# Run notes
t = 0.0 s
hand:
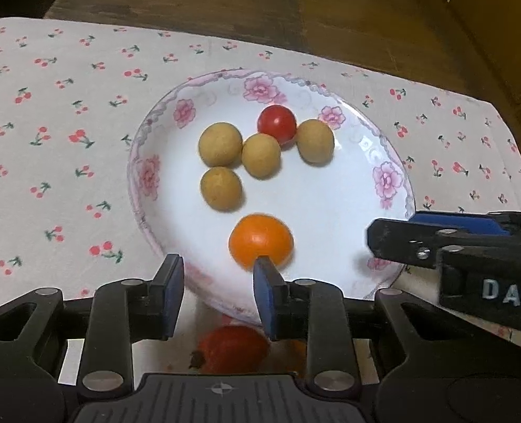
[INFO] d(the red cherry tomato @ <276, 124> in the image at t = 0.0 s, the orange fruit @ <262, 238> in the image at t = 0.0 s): 0.089 m
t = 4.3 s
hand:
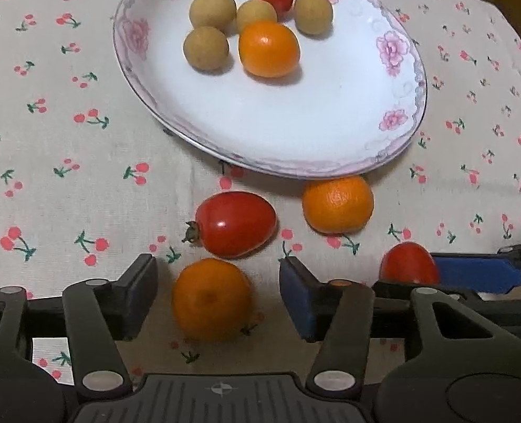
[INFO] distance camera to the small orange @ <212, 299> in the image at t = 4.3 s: 0.150 m
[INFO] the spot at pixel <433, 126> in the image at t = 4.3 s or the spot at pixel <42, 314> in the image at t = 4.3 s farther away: the spot at pixel <433, 126> in the image at t = 4.3 s
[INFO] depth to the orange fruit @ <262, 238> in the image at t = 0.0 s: 0.217 m
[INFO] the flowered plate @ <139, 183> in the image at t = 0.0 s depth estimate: 0.211 m
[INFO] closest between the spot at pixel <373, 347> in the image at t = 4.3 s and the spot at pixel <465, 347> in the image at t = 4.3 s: the spot at pixel <465, 347> in the image at t = 4.3 s
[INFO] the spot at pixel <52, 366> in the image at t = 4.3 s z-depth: 0.143 m
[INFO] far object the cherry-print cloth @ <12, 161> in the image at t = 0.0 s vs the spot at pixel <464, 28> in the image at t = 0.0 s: the spot at pixel <464, 28> in the image at t = 0.0 s
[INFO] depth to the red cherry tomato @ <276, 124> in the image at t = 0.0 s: 0.265 m
